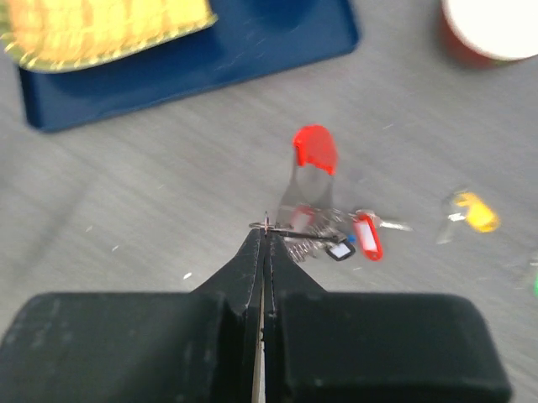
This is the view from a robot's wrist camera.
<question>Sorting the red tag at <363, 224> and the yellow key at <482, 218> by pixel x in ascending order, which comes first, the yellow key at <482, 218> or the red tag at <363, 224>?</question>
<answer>the red tag</answer>
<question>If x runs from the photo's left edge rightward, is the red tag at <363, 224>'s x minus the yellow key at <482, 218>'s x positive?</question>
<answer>no</answer>
